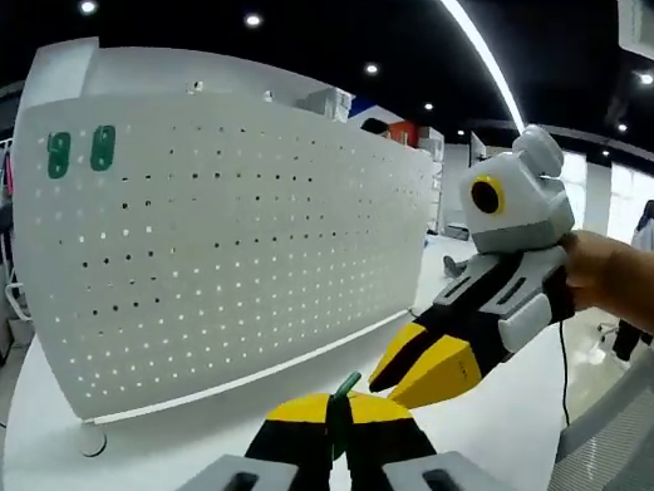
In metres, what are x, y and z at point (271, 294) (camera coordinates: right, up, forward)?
(-0.074, -0.065, 0.345)

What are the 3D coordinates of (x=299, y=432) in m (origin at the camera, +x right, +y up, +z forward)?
(-0.009, -0.057, 0.067)

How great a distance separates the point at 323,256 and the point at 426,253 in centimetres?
104.4

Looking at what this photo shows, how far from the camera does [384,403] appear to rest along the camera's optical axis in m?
0.083

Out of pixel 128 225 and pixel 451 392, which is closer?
pixel 451 392

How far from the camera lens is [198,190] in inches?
10.05

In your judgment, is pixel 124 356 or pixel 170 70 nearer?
pixel 124 356

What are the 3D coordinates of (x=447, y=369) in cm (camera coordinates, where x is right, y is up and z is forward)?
(5.7, -5.7, 10.5)

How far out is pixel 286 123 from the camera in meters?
0.307

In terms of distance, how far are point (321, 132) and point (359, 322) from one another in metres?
0.342

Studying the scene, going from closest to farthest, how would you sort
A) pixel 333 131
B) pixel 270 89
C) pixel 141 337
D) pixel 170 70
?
1. pixel 141 337
2. pixel 333 131
3. pixel 170 70
4. pixel 270 89

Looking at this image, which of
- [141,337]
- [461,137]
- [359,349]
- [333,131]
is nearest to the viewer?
[141,337]

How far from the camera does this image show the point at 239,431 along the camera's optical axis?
0.245 meters

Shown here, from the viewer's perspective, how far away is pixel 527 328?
99 mm

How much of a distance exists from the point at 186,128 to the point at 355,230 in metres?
0.295

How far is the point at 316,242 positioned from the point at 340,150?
0.466ft

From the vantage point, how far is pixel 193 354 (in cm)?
27.9

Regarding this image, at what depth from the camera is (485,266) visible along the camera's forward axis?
0.528ft

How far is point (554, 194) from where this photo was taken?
0.381ft

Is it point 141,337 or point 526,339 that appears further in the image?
point 141,337

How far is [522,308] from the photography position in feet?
0.331

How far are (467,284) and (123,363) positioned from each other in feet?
1.152

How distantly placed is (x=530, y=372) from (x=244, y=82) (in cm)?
323.8
